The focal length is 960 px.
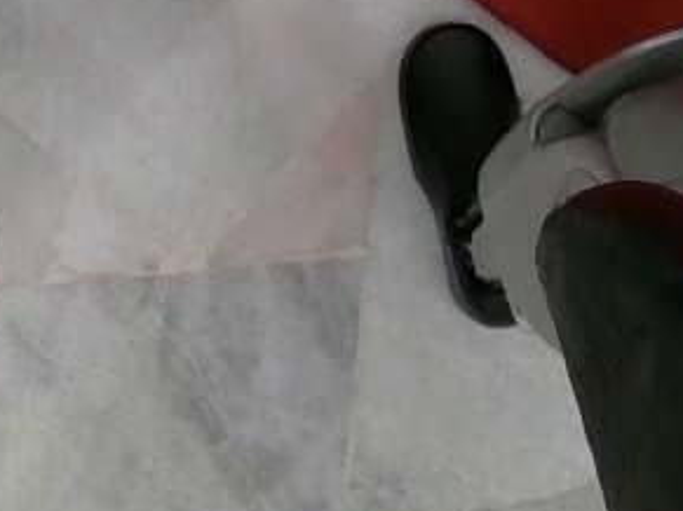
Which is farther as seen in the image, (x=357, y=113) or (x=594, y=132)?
(x=357, y=113)

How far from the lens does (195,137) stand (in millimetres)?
606

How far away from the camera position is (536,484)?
0.676 m

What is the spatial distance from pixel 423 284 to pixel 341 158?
98 mm

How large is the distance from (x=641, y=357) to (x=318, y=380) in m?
0.578

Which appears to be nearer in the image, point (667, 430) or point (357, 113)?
point (667, 430)

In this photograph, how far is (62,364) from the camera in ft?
2.133

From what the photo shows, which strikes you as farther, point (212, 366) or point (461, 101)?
point (212, 366)

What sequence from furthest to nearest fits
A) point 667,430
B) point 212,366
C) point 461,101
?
point 212,366 → point 461,101 → point 667,430

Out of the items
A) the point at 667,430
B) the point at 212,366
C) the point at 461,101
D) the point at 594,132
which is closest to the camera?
the point at 667,430

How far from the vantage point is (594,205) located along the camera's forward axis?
0.102m

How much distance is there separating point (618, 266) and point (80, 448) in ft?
2.066

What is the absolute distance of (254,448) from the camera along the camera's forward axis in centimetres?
67.1

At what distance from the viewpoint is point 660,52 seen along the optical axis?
1.156 feet

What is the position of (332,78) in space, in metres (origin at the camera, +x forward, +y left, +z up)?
(0.597, 0.007, 0.111)

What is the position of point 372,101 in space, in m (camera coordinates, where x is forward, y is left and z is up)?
(0.601, -0.018, 0.096)

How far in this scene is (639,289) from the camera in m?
0.087

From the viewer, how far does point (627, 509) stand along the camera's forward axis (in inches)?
3.57

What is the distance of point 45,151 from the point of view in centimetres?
60.6

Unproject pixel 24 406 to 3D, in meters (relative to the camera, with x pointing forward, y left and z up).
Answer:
(0.659, 0.224, -0.108)

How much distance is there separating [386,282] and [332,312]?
41mm

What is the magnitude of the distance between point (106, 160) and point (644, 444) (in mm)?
558

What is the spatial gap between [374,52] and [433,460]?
0.911 ft
